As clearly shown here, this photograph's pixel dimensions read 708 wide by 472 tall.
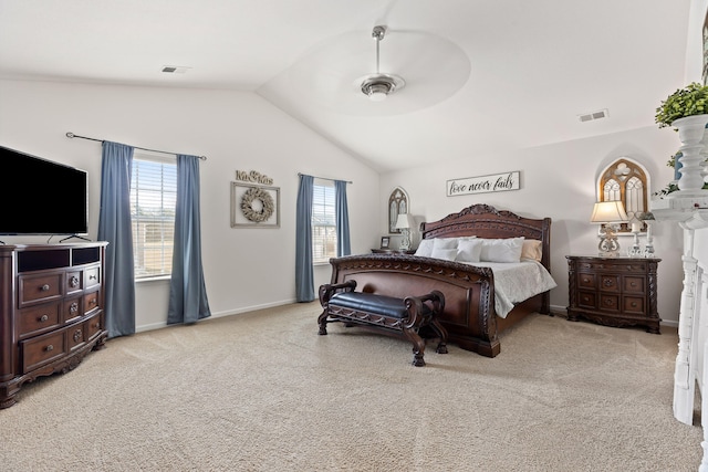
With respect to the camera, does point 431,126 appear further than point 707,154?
Yes

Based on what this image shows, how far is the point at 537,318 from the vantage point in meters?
4.36

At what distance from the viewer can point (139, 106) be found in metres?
3.92

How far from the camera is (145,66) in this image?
133 inches

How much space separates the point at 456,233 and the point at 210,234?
378 centimetres

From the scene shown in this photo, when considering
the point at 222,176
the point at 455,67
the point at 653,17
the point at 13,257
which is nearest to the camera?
the point at 13,257

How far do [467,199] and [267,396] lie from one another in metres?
4.51

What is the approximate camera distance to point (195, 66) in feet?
11.9

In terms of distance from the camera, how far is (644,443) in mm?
1762

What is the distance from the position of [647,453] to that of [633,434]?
0.55ft

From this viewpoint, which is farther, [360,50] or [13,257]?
[360,50]

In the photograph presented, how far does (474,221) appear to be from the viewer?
213 inches

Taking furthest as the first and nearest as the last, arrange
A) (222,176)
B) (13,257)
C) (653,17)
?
(222,176) → (653,17) → (13,257)

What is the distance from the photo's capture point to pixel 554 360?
2.90 meters

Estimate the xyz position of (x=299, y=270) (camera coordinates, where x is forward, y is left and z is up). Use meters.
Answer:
(5.44, 0.89, -0.56)

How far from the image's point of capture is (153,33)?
2805mm

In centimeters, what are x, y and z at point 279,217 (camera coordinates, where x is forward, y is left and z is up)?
(525, 117, 29)

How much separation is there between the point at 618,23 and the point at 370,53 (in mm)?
2249

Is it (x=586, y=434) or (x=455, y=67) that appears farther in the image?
(x=455, y=67)

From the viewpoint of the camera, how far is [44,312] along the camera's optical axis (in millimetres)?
2508

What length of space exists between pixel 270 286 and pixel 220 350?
6.37ft

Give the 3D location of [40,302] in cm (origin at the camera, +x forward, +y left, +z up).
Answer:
(247, 230, -49)

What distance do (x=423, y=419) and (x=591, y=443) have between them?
34.2 inches
